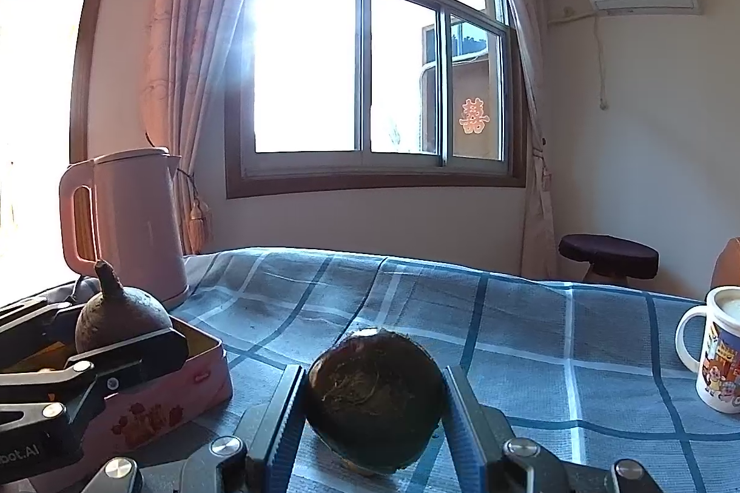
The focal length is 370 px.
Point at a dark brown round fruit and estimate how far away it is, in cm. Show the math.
Position in the image: (378, 392)
Edges: (319, 357), (430, 437)
Apparent span = √((430 − 319)² + (437 − 357)²) = 137 px
Actual span ≈ 4.1 cm
Depth = focal length × actual span ÷ apparent span = 370 × 4.1 ÷ 137 = 11.1 cm
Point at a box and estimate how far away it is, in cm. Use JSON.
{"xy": [135, 417], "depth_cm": 21.2}
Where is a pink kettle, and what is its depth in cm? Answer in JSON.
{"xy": [128, 184], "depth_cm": 41.2}
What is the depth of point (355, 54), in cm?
143.9
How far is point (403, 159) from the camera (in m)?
1.70
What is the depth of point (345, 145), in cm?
154.8
